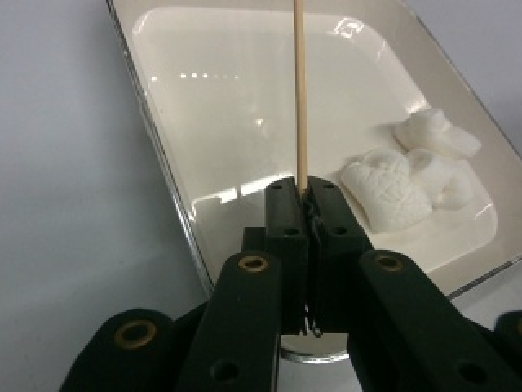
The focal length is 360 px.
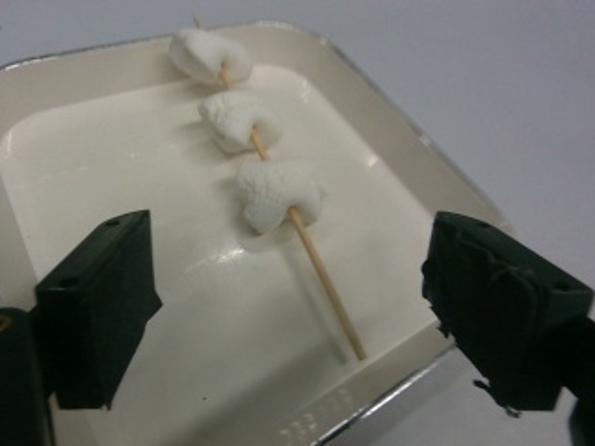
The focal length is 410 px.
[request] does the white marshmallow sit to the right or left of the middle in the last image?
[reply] Left
